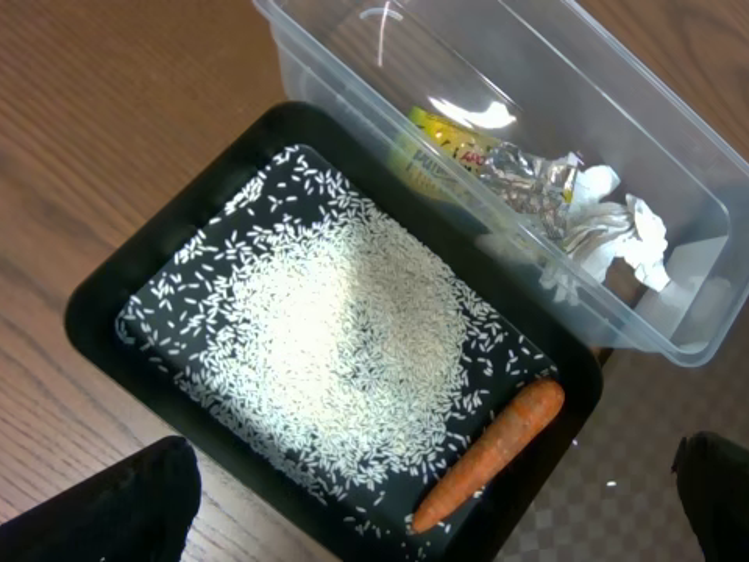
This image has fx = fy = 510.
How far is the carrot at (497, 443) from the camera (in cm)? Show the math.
Actual size ≈ 12.7 cm
Endpoints: (413, 528), (558, 384)
Apparent size = √((558 − 413)² + (528 − 384)²) = 204 px
Distance from the camera = focal length × actual size / apparent size = 510 × 12.7 / 204 = 31.8 cm
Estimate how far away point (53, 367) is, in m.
0.285
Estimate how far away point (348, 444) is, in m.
0.315
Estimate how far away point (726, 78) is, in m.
0.444
